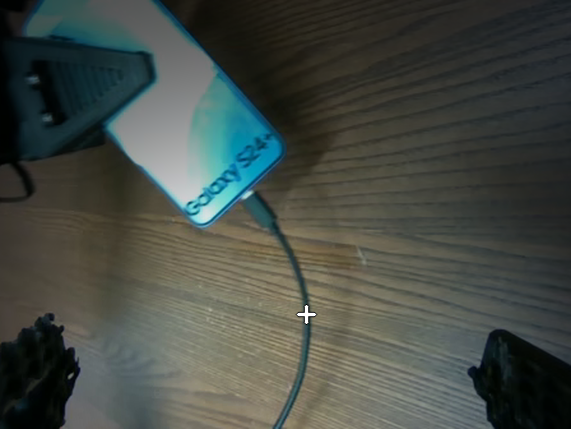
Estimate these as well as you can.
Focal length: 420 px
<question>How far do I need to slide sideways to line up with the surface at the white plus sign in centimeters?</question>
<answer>right 1.6</answer>
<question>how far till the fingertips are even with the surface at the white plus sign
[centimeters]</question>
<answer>16.5</answer>
